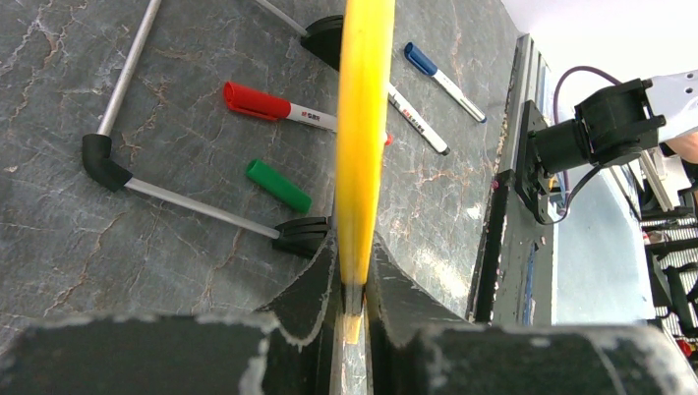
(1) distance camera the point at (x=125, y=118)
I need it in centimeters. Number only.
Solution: 19.8
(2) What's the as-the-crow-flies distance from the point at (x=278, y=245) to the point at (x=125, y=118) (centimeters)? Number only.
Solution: 9.9
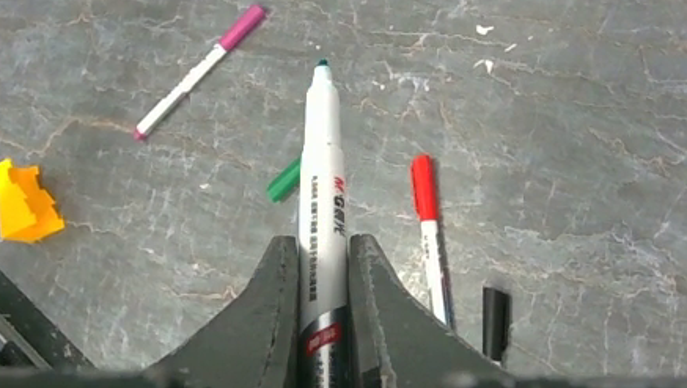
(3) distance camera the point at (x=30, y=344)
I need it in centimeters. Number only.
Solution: 55.8
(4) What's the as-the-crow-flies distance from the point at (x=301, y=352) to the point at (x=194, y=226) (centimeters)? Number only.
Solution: 39.8
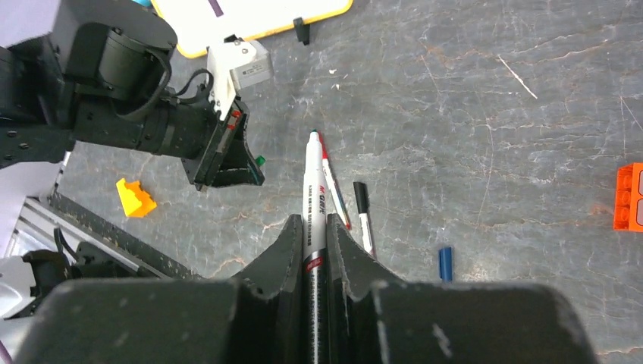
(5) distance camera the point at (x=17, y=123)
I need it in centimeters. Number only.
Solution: 22.3
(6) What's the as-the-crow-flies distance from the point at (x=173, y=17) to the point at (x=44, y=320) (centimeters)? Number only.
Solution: 57.9
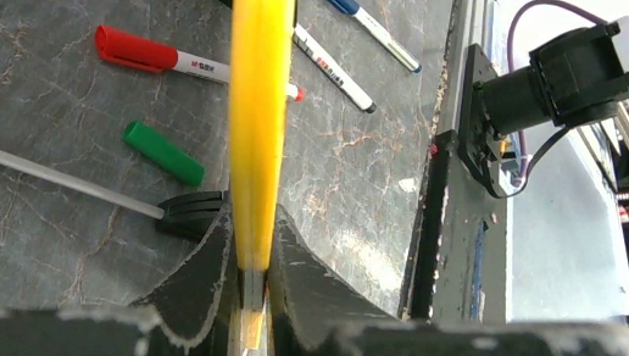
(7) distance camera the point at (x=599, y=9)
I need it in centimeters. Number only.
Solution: 80.3
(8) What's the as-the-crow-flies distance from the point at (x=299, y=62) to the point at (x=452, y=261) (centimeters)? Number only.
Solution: 21.4
